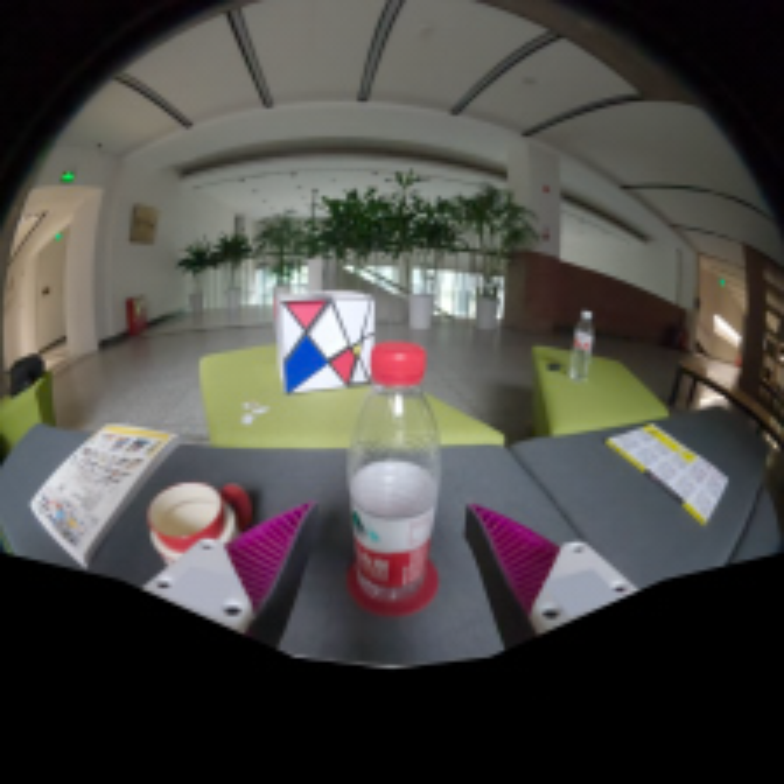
I'm about to grab the bottle at <397, 449>. How wide is it, in inches? Tell me briefly.
=> About 2 inches across.
Please compare the bottle at <397, 449> and the colourful box at <323, 337> and say which is nearer to the camera. Tell me briefly.
=> The bottle is nearer.
